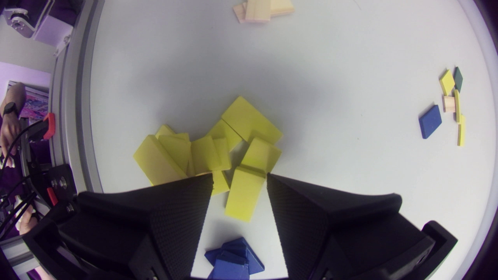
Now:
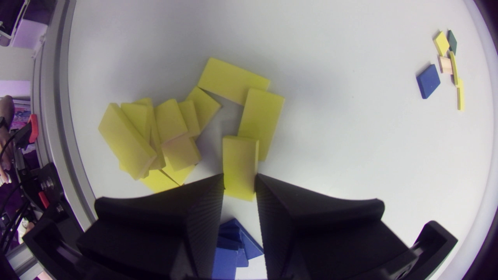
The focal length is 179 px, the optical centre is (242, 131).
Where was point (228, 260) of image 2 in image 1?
[234, 273]
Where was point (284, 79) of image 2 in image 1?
[298, 121]
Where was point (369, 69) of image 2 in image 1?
[373, 113]
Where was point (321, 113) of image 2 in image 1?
[327, 153]
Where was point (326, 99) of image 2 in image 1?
[332, 140]
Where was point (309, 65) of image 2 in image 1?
[321, 110]
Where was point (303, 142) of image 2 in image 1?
[309, 177]
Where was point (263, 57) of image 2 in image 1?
[281, 100]
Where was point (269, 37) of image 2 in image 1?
[288, 81]
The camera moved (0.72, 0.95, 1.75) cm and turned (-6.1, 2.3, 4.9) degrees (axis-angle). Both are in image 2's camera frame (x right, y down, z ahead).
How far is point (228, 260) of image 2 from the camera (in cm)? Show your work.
Same point in image 1: (234, 273)
Lens distortion: too large to triangulate
Depth ≈ 9.7 cm
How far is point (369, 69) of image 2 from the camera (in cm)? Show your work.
Same point in image 1: (373, 113)
Lens distortion: too large to triangulate
Depth ≈ 10.0 cm
